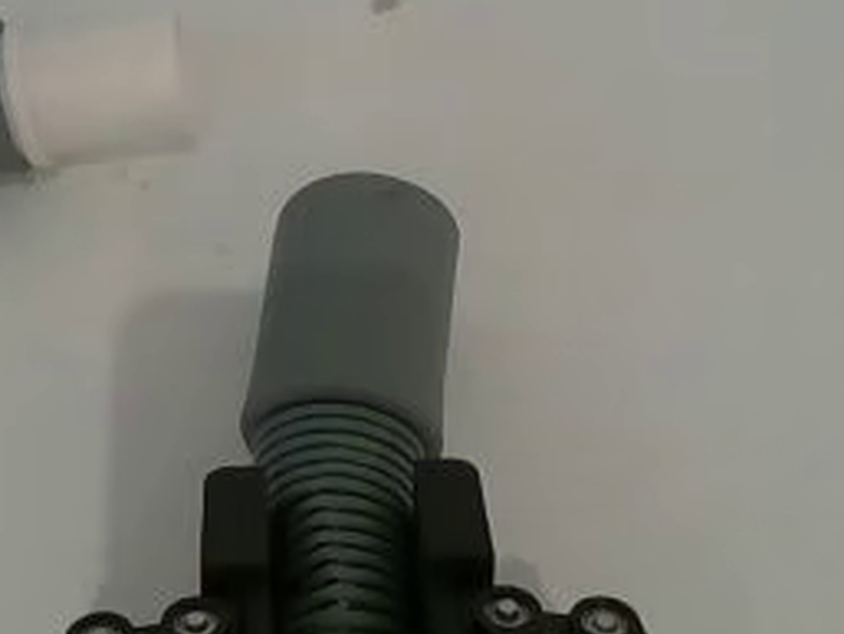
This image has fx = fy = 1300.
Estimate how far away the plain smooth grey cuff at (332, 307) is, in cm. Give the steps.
Physical size ≈ 2.5 cm
Endpoints: (264, 301), (451, 318)
Size in the image = √((451 - 264)² + (318 - 301)²) = 188 px
Depth = focal length × physical size / size in the image = 1300 × 2.5 / 188 = 17.3 cm
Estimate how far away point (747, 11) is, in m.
0.209
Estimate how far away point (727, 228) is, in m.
0.189
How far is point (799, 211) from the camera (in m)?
0.190
